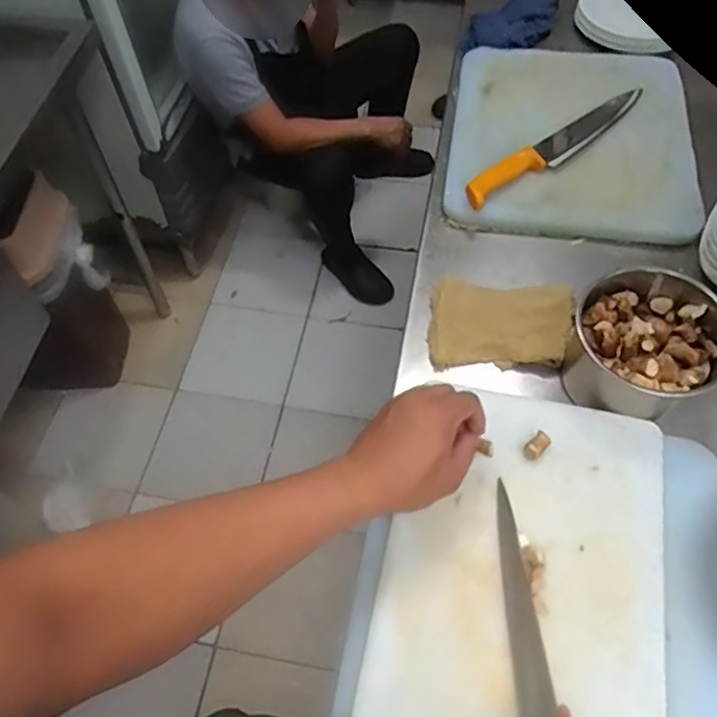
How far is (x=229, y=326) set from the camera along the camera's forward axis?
184.1cm

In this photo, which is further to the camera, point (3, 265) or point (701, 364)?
point (3, 265)

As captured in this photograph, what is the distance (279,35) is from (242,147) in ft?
1.161

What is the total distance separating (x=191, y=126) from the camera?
1565 mm

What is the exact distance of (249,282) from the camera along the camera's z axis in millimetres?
1901

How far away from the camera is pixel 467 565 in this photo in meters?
0.571

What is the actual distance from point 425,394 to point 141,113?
1171 millimetres

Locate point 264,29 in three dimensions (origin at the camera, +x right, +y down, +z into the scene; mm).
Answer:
(-217, -760, 1416)

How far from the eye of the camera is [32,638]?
1.128 feet

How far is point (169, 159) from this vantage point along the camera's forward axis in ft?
5.113

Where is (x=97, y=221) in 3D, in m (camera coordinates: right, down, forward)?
(-0.723, -0.380, 1.696)

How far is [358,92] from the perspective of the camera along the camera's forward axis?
5.698 ft

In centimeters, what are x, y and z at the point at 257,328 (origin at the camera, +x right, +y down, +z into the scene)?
(-30.3, -9.1, 184.2)

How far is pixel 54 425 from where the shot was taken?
5.421 feet

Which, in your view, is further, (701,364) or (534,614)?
(701,364)

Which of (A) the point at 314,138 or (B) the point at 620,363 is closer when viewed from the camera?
(B) the point at 620,363

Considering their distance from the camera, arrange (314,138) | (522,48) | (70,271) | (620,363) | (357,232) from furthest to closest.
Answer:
(357,232) → (314,138) → (70,271) → (522,48) → (620,363)

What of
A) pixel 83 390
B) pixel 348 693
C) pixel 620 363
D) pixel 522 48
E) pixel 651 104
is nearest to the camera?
pixel 348 693

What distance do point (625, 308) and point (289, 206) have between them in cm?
145.2

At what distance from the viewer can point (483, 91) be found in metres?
0.958

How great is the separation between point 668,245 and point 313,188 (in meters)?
1.152

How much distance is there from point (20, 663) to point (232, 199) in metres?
1.841

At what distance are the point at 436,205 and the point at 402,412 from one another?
429 millimetres
